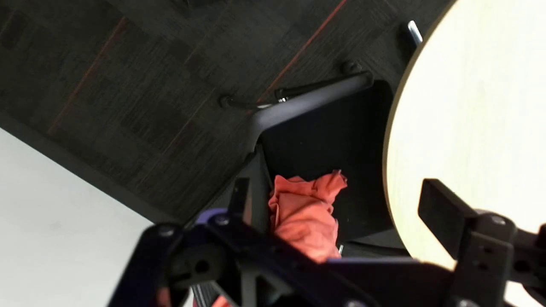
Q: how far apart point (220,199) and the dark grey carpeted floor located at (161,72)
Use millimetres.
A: I'd say 902 millimetres.
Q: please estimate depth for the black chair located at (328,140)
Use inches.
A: Estimated at 34.4 inches.
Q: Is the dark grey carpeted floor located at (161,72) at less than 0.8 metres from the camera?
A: no
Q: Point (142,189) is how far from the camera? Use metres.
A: It's 1.428 metres away.
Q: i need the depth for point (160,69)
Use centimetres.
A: Maybe 125.3 centimetres.
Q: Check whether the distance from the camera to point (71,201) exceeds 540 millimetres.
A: yes
